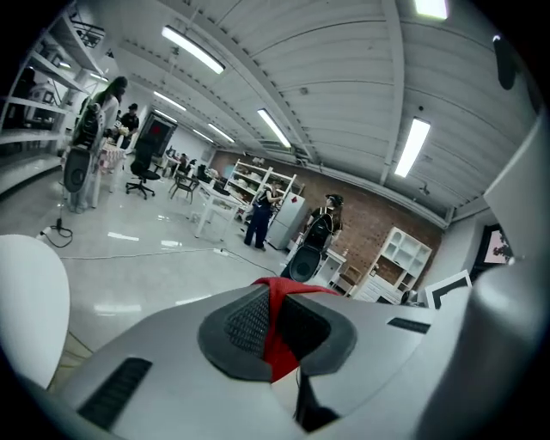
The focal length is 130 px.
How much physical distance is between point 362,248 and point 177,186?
443.4cm

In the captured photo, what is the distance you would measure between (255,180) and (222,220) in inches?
65.08

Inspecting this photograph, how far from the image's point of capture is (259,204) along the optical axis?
2.47 meters

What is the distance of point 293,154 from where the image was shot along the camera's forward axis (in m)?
3.38

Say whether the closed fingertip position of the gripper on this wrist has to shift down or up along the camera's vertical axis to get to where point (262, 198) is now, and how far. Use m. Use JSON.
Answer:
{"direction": "up", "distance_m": 0.539}

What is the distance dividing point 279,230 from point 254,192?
1.49 m

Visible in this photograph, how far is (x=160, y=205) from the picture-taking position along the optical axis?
79.25 inches

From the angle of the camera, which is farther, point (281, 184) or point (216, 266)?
point (281, 184)

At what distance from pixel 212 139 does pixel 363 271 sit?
6638 mm

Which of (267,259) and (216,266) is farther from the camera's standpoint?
(267,259)

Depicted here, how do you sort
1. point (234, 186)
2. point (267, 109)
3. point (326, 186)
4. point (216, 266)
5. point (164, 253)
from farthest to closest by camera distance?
point (234, 186)
point (326, 186)
point (267, 109)
point (216, 266)
point (164, 253)

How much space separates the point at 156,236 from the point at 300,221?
9.973ft

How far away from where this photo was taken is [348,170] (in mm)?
2963

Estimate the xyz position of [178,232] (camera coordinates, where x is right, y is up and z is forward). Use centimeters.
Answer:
(-132.1, -12.4, 166.7)

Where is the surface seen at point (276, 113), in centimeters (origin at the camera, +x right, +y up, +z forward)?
(15.6, 232.3, 224.2)

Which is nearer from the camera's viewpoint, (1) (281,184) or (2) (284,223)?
(1) (281,184)

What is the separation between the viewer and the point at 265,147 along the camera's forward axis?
375.9 cm

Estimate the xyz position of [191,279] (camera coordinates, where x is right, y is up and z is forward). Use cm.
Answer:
(-76.0, -54.7, 110.2)

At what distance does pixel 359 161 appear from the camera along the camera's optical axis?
7.727ft

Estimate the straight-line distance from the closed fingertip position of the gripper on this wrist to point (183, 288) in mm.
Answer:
1256

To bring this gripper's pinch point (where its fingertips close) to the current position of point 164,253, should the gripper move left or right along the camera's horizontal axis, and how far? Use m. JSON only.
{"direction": "left", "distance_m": 1.141}

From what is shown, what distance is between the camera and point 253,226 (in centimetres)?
254.3

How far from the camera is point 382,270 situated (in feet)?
6.89

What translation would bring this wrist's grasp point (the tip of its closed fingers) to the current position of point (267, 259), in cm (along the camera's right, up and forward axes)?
(-3.2, -63.8, 231.2)

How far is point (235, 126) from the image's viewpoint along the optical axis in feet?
11.99

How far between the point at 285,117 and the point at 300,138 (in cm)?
64.9

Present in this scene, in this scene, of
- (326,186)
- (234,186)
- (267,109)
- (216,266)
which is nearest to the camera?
(216,266)
